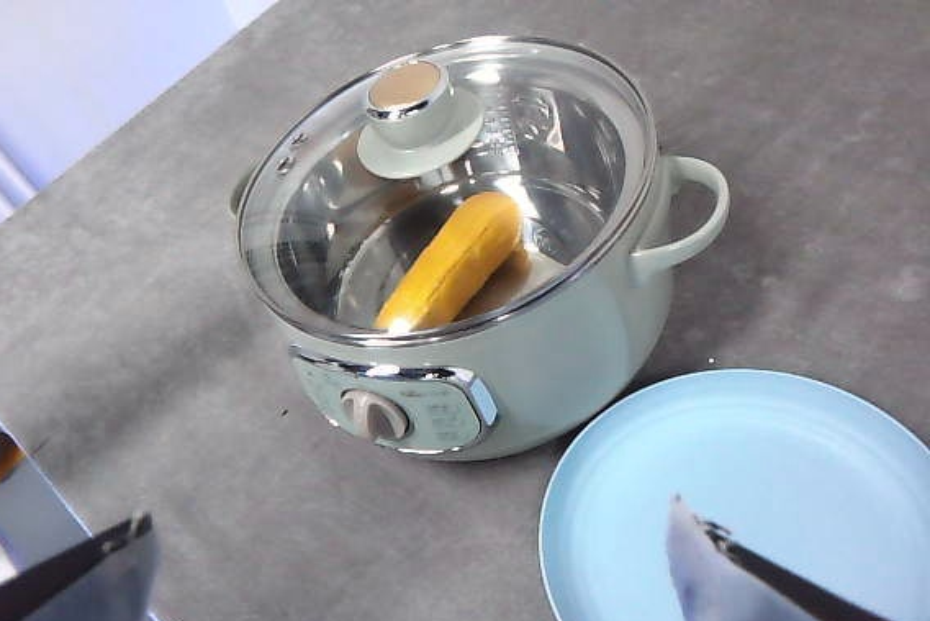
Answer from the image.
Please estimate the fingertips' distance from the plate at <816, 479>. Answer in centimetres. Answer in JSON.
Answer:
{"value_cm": 33.8}
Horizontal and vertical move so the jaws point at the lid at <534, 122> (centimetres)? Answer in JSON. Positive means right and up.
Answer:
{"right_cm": 7.3, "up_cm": 6.2}
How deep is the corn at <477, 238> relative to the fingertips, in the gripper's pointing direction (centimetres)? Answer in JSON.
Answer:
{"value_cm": 33.3}
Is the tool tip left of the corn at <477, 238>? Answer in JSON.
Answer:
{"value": true}
